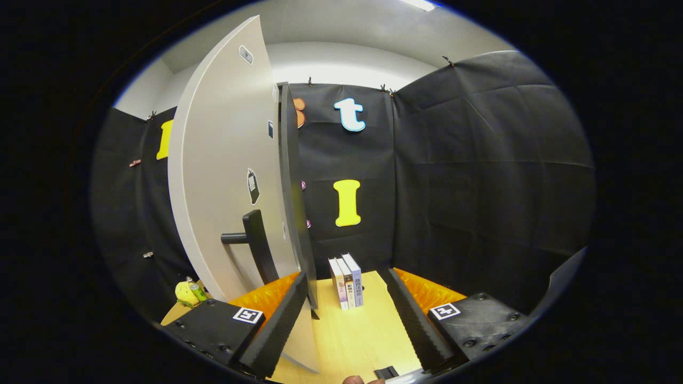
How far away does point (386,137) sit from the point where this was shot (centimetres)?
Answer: approximately 115.3 cm
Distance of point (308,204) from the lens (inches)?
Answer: approximately 42.1 in
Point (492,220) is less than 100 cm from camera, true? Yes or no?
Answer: yes
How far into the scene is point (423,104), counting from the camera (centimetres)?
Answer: approximately 85.8 cm
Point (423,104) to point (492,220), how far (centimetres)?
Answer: approximately 85.5 cm
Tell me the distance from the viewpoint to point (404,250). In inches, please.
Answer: approximately 46.1 in
